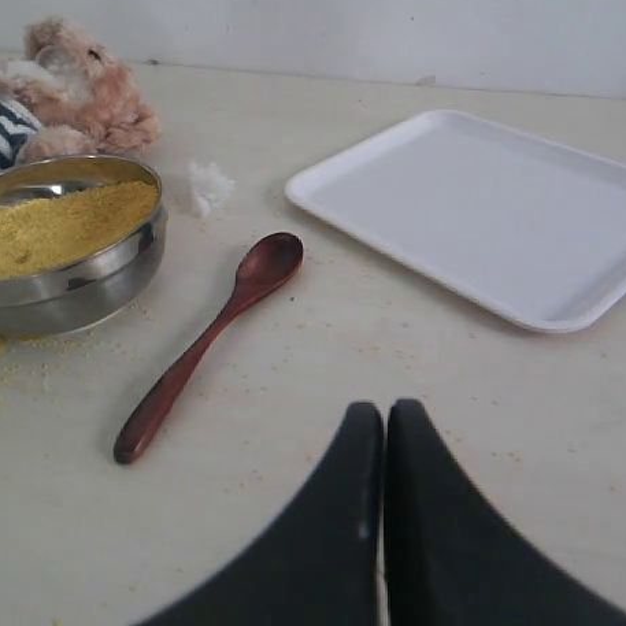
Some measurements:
Question: If you swept your gaze across the photo from one side edge to the other, which edge, left or right, should you start from to reach the tray at (502, 215) as early as possible?
Answer: right

Question: Would shoving the tray at (502, 215) leftward bring it closer to the middle of the picture?
Answer: yes

